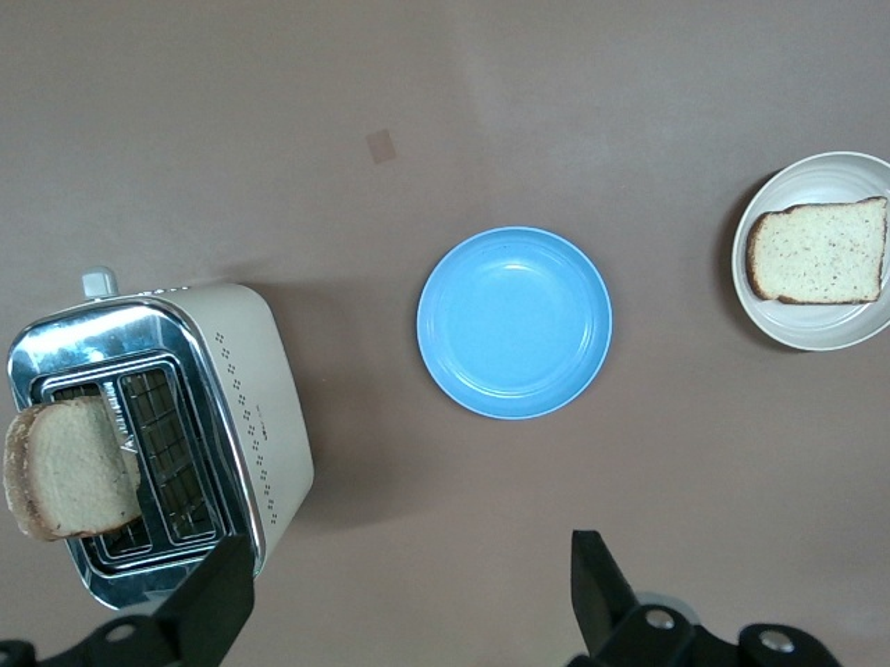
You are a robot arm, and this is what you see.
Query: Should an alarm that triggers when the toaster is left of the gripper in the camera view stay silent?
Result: No.
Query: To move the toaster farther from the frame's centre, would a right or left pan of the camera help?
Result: Right.
